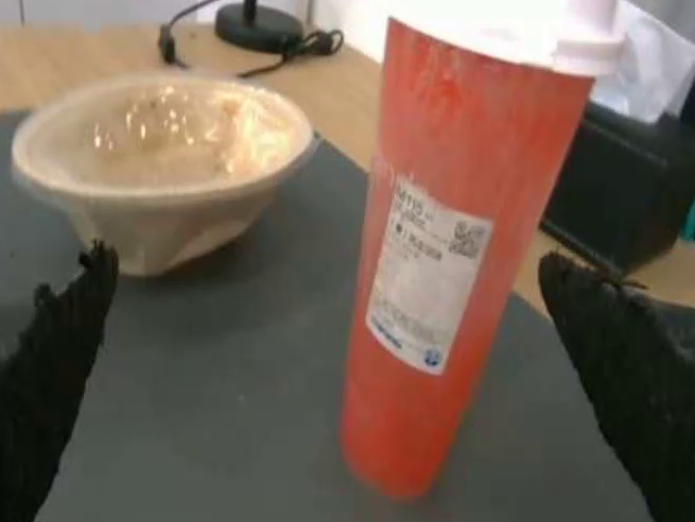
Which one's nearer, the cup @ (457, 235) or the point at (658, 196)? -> The cup @ (457, 235)
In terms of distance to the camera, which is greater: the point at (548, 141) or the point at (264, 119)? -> The point at (264, 119)
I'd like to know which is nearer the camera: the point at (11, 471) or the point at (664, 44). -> The point at (11, 471)
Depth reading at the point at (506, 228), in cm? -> About 19.8 cm
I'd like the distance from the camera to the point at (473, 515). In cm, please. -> About 29.1 cm
